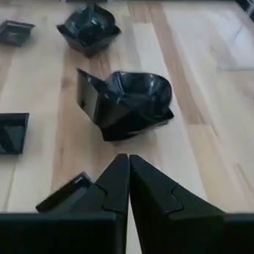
In the plane perpendicular to the gripper's axis, the tool must move to align with the dark dish at (87, 26) by 0.044m to the left and 0.067m up.
The approach-axis offset between the TCP and the dark dish at (87, 26) is 0.348m.
